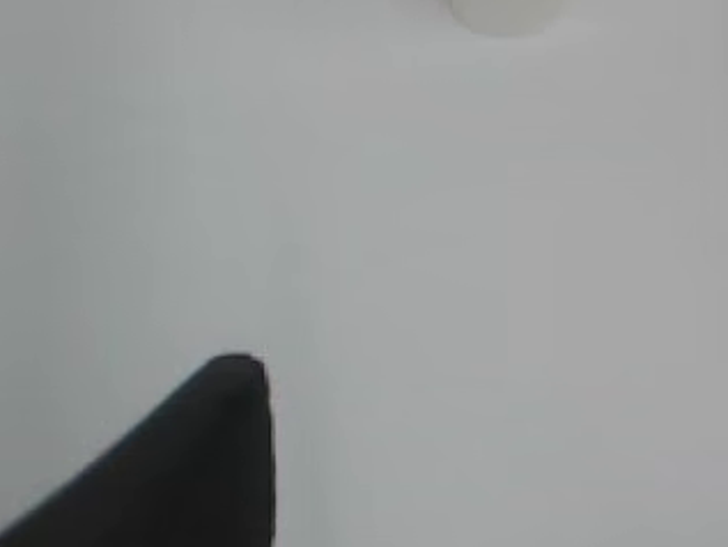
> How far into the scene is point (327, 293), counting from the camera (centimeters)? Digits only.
48
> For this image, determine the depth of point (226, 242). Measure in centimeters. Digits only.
50
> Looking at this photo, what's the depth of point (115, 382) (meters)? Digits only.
0.47
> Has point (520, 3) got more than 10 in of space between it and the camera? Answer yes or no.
Yes.
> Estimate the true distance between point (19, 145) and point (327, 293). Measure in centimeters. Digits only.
16
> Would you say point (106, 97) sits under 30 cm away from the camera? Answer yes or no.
No.
